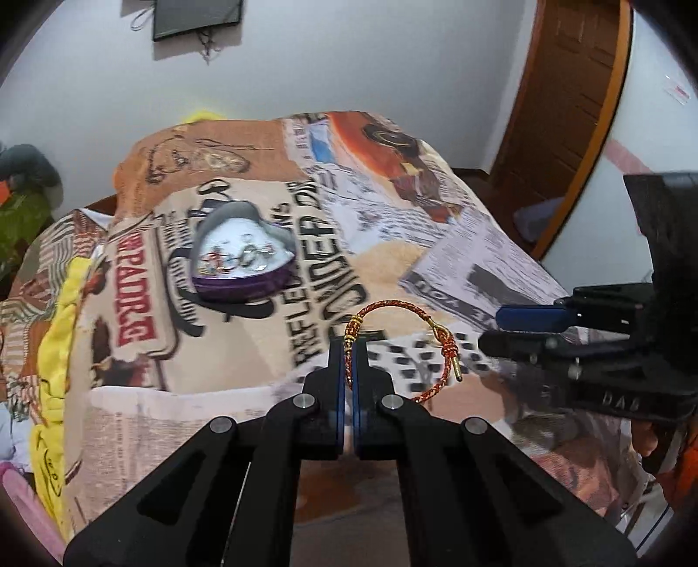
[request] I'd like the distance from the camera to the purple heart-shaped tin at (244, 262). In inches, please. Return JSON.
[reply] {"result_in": 8.9}
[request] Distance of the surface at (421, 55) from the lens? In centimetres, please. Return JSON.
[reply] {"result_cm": 110.0}
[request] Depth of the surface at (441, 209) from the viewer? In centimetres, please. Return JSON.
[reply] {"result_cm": 39.9}
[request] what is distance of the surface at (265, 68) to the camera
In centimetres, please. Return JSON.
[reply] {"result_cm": 91.9}
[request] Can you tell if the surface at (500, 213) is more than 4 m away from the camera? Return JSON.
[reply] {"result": false}
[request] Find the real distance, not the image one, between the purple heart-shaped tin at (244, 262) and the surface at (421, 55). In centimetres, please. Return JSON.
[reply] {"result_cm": 163.9}
